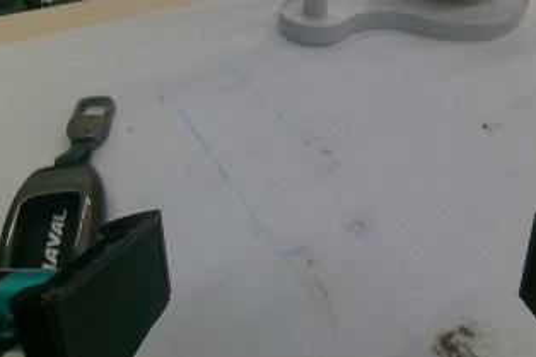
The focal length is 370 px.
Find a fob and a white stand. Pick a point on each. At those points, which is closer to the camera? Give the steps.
Fob: at (57, 214), depth ≈ 17.2 cm
White stand: at (465, 21), depth ≈ 31.3 cm
Comparison: 17.2 < 31.3
Closer to the camera: fob
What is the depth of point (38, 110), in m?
0.232
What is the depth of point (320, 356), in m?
0.154
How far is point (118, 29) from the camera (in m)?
0.294
